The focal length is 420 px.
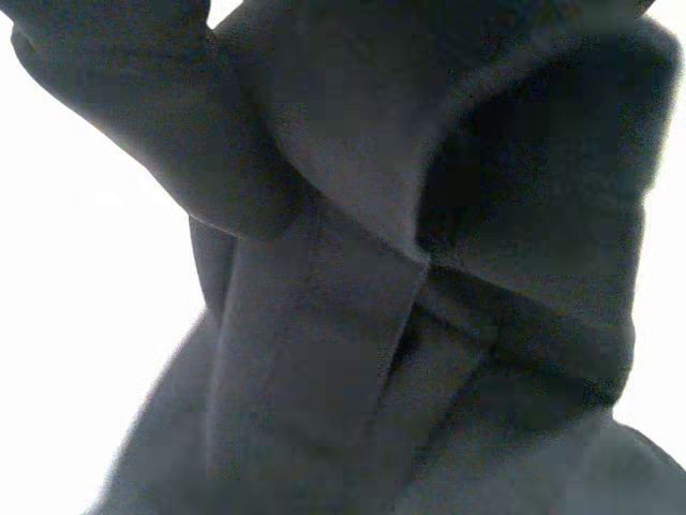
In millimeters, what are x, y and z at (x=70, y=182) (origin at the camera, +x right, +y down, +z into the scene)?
(-288, -76, 448)

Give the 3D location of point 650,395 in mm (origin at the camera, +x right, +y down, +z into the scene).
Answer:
(359, 163, 482)

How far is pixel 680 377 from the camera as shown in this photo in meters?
0.48

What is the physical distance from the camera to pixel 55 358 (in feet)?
1.57

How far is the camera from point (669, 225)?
483mm

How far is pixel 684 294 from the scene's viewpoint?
47.6 centimetres

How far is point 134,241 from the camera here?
472mm

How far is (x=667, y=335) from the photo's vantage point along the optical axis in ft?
1.60

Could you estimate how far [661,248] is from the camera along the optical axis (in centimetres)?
48.9

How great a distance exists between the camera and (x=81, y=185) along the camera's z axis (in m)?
0.45

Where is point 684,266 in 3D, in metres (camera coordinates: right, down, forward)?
(0.392, 0.014, 0.475)

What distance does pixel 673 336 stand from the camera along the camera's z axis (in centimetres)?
48.5
